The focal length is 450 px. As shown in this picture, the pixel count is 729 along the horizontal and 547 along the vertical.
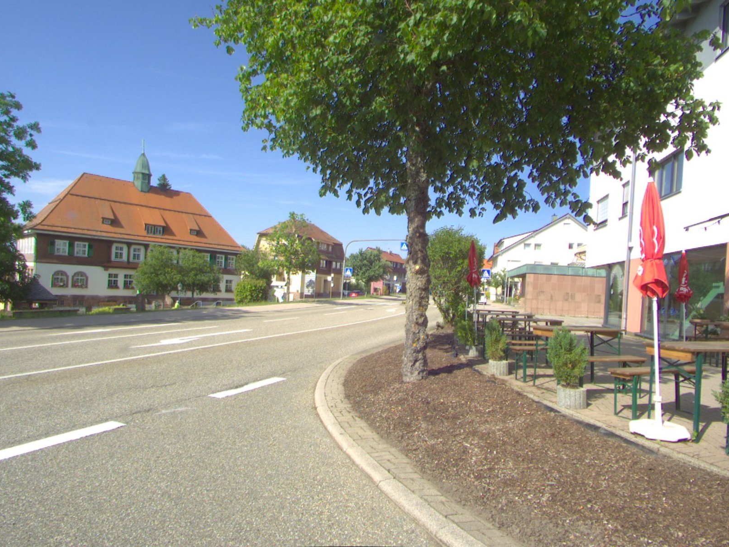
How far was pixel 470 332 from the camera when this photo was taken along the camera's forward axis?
8574 mm

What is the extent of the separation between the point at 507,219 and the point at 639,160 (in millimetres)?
2152

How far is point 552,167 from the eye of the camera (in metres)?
7.15

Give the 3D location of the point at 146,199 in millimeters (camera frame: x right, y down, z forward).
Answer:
(-31830, -10387, 64420)

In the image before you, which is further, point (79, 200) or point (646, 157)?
point (79, 200)

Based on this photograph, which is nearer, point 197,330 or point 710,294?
point 197,330

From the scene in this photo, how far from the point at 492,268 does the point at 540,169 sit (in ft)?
229

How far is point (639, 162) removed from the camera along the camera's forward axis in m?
7.20

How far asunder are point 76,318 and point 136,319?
6.80 feet

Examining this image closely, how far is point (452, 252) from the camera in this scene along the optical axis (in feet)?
51.8

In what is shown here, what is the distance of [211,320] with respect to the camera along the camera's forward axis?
1803 centimetres

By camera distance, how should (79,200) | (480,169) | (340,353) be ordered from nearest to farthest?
1. (480,169)
2. (340,353)
3. (79,200)

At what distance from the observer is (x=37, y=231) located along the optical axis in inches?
2007

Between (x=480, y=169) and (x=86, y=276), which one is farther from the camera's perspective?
(x=86, y=276)

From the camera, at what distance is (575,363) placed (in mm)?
4954

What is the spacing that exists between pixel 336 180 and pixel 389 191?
1.03 meters

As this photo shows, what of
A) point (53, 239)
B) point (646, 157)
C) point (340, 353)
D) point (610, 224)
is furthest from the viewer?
point (53, 239)

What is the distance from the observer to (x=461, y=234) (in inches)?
671

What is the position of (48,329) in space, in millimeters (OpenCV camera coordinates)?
(-9509, 1613, 13103)

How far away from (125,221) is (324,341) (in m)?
56.9

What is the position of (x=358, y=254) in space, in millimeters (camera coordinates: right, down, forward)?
(-787, -2229, 54356)

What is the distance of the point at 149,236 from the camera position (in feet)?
198

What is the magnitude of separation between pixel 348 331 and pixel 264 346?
4.96 m
